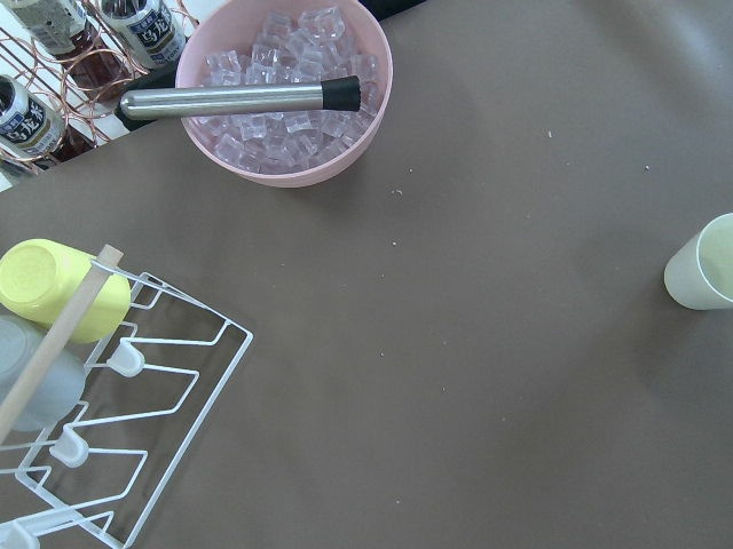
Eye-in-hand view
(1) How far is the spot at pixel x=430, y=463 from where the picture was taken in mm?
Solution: 485 mm
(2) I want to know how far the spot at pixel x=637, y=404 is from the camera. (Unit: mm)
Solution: 481 mm
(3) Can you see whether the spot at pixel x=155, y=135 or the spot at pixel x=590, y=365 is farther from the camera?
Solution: the spot at pixel x=155, y=135
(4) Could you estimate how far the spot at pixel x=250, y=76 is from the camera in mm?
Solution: 517 mm
